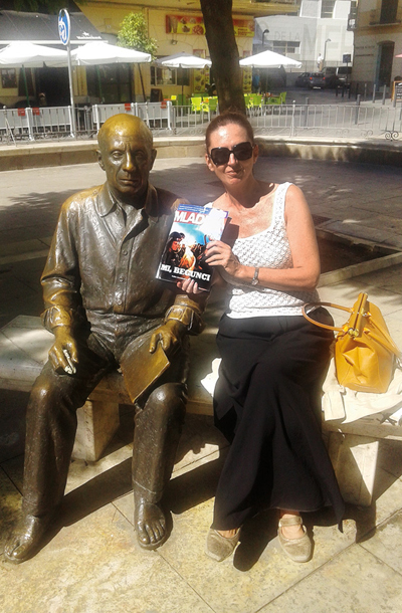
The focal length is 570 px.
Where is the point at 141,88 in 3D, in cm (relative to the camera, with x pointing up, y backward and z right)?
(1057, -2761, -290)

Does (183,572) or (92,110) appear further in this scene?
(92,110)

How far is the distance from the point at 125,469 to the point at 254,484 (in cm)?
101

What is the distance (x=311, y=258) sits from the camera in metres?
2.71

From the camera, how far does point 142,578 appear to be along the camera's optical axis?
2502mm

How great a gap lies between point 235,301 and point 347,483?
3.60ft

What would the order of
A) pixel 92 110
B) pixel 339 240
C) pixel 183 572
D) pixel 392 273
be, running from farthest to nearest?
pixel 92 110
pixel 339 240
pixel 392 273
pixel 183 572

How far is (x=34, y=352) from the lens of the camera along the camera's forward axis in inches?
129

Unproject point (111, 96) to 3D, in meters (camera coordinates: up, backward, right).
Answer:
(9.64, -26.14, -4.14)

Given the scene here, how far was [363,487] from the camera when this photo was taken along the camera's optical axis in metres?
2.88

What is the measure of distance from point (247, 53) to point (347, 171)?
71.9ft

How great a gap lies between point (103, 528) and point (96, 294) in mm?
1158

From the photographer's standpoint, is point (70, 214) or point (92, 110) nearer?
point (70, 214)

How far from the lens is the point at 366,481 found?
2.86 m

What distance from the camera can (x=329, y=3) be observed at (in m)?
56.6

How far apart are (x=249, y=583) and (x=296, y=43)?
6090cm

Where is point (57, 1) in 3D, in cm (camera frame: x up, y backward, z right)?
(779, -1452, -366)

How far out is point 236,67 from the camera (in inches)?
283

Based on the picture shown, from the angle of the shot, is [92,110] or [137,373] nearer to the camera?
[137,373]

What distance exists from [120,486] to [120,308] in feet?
3.29

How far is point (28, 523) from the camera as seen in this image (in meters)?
2.65

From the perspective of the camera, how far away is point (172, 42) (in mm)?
28500

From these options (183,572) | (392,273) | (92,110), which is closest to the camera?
(183,572)
